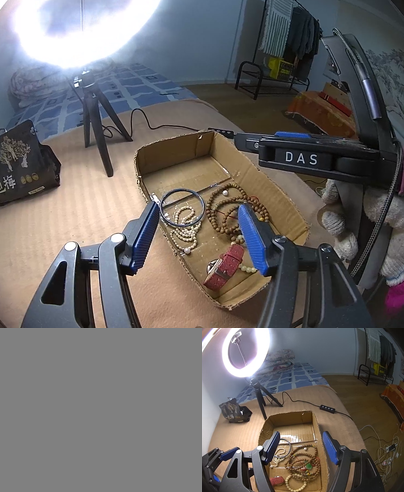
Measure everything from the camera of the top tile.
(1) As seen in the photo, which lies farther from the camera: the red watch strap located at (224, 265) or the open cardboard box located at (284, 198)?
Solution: open cardboard box
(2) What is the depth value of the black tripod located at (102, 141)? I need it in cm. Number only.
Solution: 27.2
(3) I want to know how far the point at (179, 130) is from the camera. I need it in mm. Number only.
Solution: 431
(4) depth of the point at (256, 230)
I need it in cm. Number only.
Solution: 8.5
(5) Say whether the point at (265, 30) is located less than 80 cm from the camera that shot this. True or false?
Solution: false
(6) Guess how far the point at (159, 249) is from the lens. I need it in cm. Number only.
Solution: 20.8
